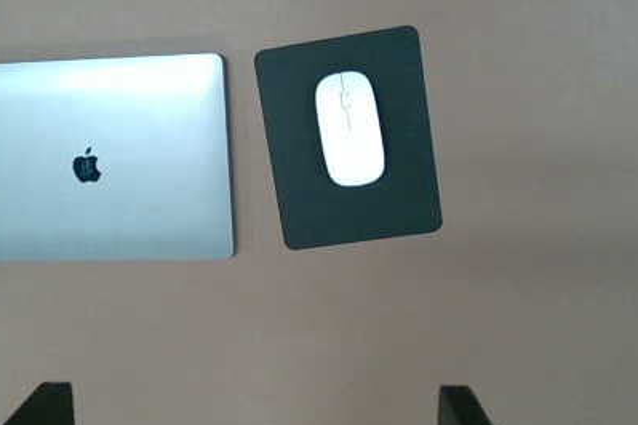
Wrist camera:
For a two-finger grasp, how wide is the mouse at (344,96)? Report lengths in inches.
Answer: about 2 inches
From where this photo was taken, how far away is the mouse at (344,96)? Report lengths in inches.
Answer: about 24 inches
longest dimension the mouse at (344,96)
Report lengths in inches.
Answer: about 4 inches
